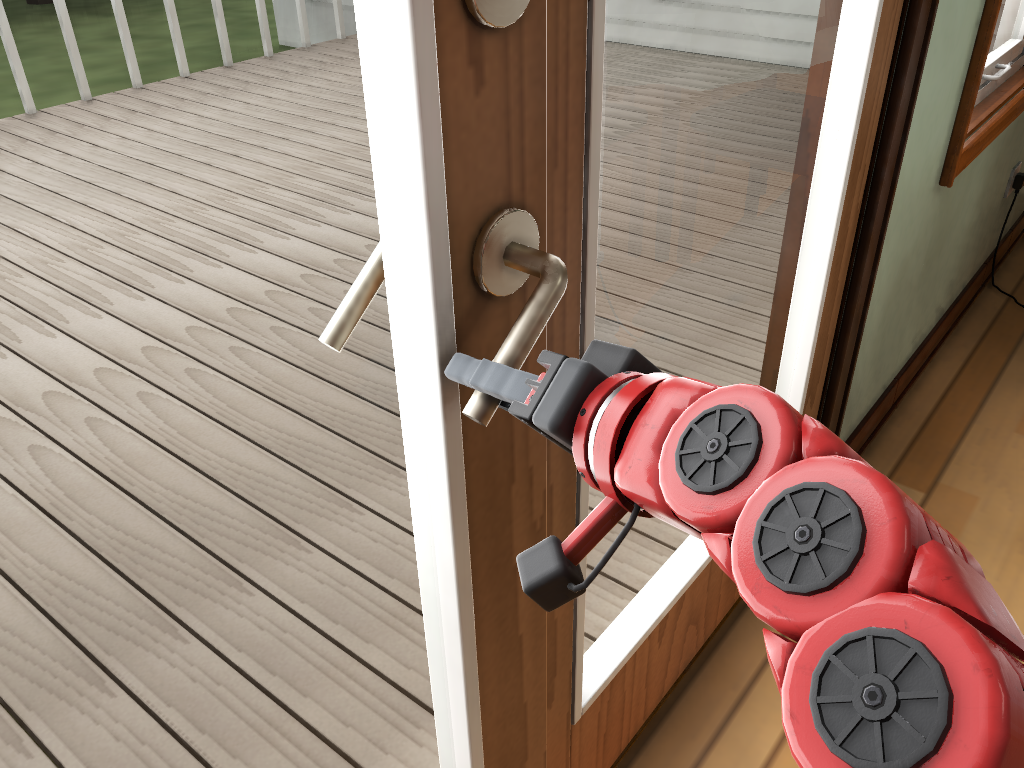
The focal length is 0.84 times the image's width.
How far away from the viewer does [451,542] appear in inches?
25.85

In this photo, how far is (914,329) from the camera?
202.2 cm

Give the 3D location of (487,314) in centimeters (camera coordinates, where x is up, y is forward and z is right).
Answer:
(4.8, 59.5, -1.7)

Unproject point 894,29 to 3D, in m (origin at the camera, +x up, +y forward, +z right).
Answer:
(0.491, 1.199, 0.529)

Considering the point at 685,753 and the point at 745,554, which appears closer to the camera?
the point at 745,554

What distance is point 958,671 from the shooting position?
245 mm

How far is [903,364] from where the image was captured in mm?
2057

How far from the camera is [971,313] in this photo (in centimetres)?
243.6

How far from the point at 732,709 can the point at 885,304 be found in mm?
839

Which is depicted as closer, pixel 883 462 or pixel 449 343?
pixel 449 343

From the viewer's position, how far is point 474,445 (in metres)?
0.64

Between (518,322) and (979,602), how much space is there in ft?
1.07

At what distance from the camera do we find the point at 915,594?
0.892 ft

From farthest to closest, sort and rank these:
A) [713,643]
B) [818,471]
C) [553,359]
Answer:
1. [713,643]
2. [553,359]
3. [818,471]

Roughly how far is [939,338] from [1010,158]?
52.1 cm

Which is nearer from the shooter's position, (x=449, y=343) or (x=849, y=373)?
(x=449, y=343)

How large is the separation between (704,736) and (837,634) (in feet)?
3.86

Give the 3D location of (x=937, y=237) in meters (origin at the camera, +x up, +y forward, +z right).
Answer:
(0.319, 1.884, 0.925)

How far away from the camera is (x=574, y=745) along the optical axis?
1.13 metres

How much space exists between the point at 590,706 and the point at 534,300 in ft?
2.48

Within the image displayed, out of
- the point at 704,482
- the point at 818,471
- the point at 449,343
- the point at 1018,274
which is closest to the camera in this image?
the point at 818,471

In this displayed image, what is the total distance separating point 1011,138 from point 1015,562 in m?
1.17

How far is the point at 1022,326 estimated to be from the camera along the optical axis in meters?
2.37
